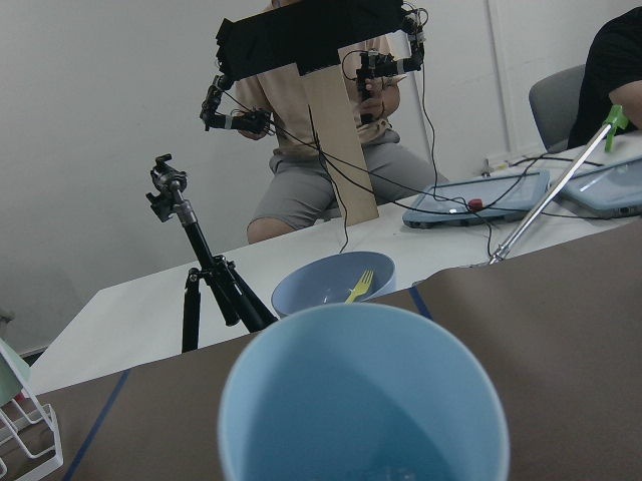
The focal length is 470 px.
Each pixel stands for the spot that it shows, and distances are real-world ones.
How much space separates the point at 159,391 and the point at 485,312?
0.391 meters

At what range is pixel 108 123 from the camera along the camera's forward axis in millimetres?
2277

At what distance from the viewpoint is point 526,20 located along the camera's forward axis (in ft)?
7.560

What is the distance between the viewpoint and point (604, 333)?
43.1 cm

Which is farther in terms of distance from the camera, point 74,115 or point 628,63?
point 74,115

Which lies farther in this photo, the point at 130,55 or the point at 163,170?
the point at 130,55

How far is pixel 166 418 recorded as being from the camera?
50.8 cm

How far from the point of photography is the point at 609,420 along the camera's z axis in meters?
0.345

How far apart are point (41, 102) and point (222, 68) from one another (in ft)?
5.217

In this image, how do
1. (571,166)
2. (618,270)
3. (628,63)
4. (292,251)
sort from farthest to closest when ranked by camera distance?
(628,63)
(292,251)
(571,166)
(618,270)

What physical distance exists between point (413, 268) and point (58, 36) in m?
2.102

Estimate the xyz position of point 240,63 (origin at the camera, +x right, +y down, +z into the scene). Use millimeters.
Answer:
(-185, -410, 1065)

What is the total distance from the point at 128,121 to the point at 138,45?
14.09 inches

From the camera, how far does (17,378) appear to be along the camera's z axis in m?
0.504

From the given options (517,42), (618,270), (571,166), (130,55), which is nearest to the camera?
(618,270)

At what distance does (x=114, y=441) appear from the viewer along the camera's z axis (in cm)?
49.5

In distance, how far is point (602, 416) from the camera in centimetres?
35.1

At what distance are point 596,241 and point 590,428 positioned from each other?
312 millimetres

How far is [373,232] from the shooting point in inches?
43.66

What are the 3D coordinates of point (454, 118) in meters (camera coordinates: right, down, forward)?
(0.695, -0.649, 2.432)

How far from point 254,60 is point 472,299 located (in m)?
0.782

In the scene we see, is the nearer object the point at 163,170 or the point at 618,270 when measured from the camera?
the point at 618,270

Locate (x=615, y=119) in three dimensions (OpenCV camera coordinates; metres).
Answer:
(0.690, -0.290, 1.090)
